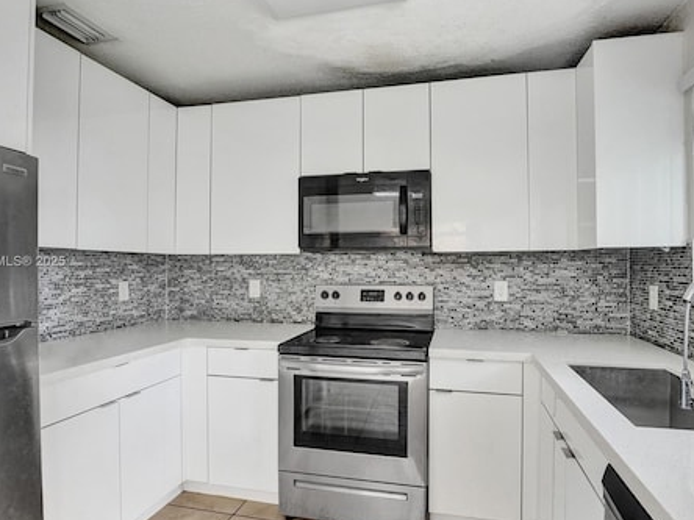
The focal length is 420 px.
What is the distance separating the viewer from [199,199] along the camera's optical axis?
2.62 meters

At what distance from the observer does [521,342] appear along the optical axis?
205 cm

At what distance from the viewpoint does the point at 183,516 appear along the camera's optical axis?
215 cm

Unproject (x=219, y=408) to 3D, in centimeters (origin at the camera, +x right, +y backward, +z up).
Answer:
(-67, -225, -79)

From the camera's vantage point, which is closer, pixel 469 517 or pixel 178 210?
pixel 469 517

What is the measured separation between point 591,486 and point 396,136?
5.87ft

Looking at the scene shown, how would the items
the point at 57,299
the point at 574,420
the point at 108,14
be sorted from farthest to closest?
1. the point at 57,299
2. the point at 108,14
3. the point at 574,420

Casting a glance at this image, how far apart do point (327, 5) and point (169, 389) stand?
6.40 ft

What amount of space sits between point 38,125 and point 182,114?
37.9 inches

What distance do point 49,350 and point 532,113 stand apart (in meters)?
2.59

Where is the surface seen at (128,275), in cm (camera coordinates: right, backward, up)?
(-136, -270, -10)

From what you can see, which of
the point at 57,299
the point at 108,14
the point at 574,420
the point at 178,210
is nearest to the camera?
the point at 574,420

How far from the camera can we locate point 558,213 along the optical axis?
209 centimetres

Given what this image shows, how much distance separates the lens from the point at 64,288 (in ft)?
7.46

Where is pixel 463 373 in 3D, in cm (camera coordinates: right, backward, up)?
(54, -191, -53)

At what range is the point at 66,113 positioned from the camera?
192 centimetres

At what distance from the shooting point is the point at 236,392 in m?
2.23

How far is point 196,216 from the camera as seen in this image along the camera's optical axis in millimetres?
2630

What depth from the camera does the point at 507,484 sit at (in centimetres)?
188

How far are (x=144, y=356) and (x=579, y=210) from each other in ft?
7.29

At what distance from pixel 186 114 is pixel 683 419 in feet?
9.40

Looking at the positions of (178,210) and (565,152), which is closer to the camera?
(565,152)

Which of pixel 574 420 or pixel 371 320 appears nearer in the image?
pixel 574 420
